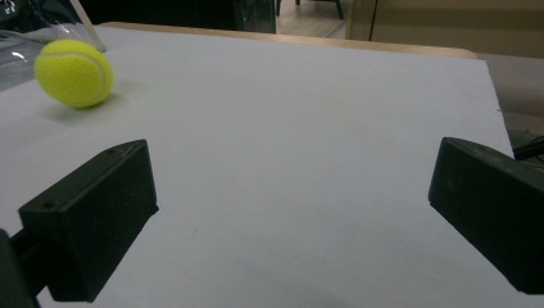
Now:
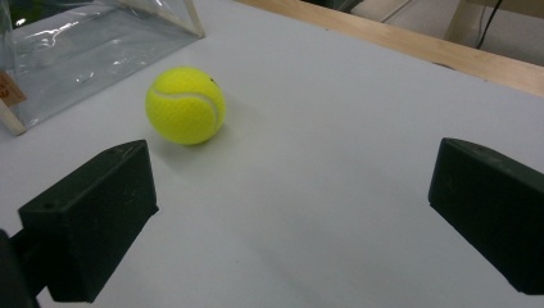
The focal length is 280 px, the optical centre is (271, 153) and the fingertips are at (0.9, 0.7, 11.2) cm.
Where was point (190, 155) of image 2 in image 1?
[80, 115]
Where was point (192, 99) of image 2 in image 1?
[76, 57]
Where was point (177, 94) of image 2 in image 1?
[62, 53]
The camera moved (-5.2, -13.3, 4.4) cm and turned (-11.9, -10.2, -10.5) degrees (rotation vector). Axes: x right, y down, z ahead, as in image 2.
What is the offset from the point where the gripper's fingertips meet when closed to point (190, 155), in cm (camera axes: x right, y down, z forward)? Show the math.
Same point in image 1: (80, 115)
Lens distortion: small
With the camera's turn undone = (80, 115) rotated by (11.9, 10.2, 10.5) degrees = (151, 31)
Parallax in y = 31 - 155 = -124 px
Pixels from centre = 31 - 153 = -122 px
Depth = (focal length × move down - pixels from centre × move ahead) / parallax = (280 × (-13.3) - (-122) × 4.4) / (-124) = (-3724 - (-536.8)) / (-124) = -3187.2 / (-124) = 25.7 cm
Right of the camera = (x - centre x) × depth / focal length = (190 - 271) × 25.7 / 280 = -7.4 cm
Down from the camera = (y - centre y) × depth / focal length = (155 - 153) × 25.7 / 280 = 0.2 cm
From the fingertips = (right, down, depth) - fingertips = (-7.4, 0.2, 25.7) - (0.9, 0.7, 11.2) = (-8.3, -0.5, 14.5) cm
Between the fingers? no
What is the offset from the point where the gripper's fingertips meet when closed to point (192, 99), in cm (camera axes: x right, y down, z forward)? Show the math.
Same point in image 1: (76, 57)
Lens distortion: small
With the camera's turn undone = (76, 57) rotated by (11.9, 10.2, 10.5) degrees = (152, -31)
Parallax in y = -31 - 99 = -130 px
Pixels from centre = -31 - 153 = -184 px
Depth = (focal length × move down - pixels from centre × move ahead) / parallax = (280 × (-13.3) - (-184) × 4.4) / (-130) = (-3724 - (-809.6)) / (-130) = -2914.4 / (-130) = 22.4 cm
Right of the camera = (x - centre x) × depth / focal length = (192 - 271) × 22.4 / 280 = -6.3 cm
Down from the camera = (y - centre y) × depth / focal length = (99 - 153) × 22.4 / 280 = -4.3 cm
From the fingertips = (right, down, depth) - fingertips = (-6.3, -4.3, 22.4) - (0.9, 0.7, 11.2) = (-7.2, -5.0, 11.2) cm
Between the fingers? no
